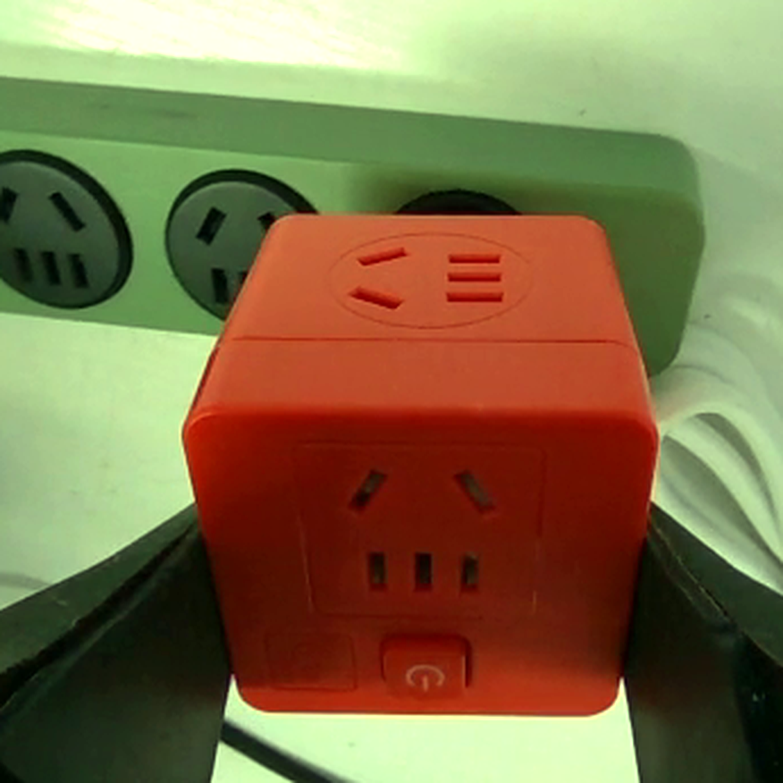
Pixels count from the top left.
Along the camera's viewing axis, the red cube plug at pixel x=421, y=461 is 10.9 centimeters out.
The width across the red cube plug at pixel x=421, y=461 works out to 5.7 centimeters.
